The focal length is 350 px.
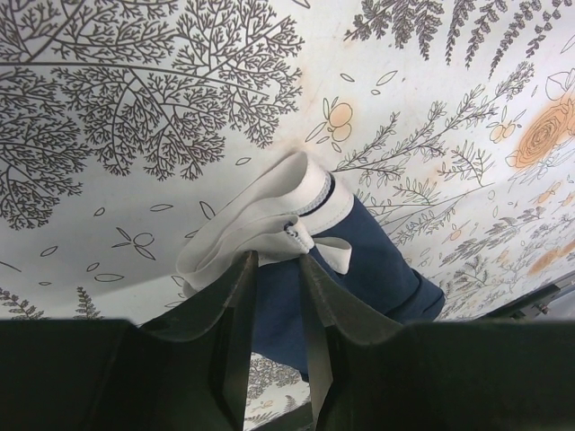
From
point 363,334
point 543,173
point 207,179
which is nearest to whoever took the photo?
point 363,334

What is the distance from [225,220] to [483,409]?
116 millimetres

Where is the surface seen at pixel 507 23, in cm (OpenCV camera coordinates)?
(9.1, -7.9, 14.0)

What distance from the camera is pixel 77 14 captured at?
8.1 centimetres

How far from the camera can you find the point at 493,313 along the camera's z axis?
1.331 ft

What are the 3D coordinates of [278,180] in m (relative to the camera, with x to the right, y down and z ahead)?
(-0.001, -0.015, 0.134)

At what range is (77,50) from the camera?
0.279 feet

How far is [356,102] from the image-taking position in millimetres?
132

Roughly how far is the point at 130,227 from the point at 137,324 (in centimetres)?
5.4

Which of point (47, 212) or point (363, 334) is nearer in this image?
point (363, 334)

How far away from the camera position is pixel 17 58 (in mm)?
81

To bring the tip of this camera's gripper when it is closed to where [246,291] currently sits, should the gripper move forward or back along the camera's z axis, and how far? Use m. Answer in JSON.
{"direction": "back", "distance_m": 0.032}

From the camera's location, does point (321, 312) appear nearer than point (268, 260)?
Yes

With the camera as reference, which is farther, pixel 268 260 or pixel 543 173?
pixel 543 173

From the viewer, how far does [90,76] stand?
3.53 inches

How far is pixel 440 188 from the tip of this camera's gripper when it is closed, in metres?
0.11

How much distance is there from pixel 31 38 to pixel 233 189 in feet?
0.23

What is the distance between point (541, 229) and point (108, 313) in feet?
1.12

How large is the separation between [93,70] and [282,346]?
0.452 feet

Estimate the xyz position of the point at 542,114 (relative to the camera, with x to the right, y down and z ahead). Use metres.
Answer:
(0.145, -0.058, 0.192)

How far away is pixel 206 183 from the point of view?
0.409ft

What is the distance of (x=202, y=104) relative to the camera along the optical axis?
107 millimetres

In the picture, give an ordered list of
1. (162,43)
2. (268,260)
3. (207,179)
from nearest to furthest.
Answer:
1. (162,43)
2. (207,179)
3. (268,260)

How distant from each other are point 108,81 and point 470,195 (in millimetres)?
201

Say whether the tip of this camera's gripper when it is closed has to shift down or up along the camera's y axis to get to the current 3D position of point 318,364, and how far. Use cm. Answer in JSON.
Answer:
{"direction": "down", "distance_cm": 1.8}

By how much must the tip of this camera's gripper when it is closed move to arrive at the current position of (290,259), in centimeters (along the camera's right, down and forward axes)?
(0.6, -0.1, 0.1)

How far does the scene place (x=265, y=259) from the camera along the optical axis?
0.487 ft
